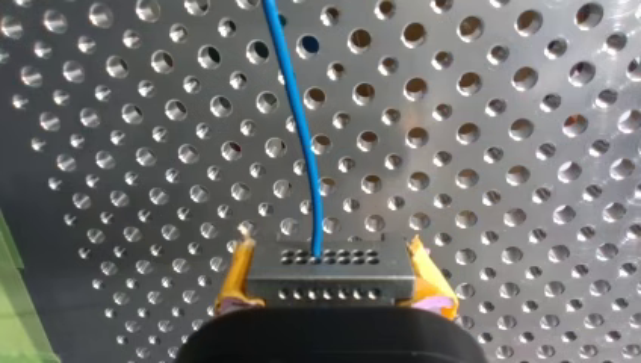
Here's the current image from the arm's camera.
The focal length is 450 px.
The camera's distance to pixel column 535, row 248 comes out to 205 millimetres.
Of the two, pixel column 232, row 109 and pixel column 222, row 254, the farther is pixel column 222, row 254.
Between pixel column 321, row 265 and pixel column 522, row 344, the one closer to the camera is pixel column 321, row 265.
In this image, the depth of pixel column 576, row 309 is roughly 218 millimetres.
The camera sees pixel column 362, row 145 at a depth of 194 millimetres.
Measured point to point, pixel column 576, row 309 and pixel column 321, row 265 are 163 millimetres apart.
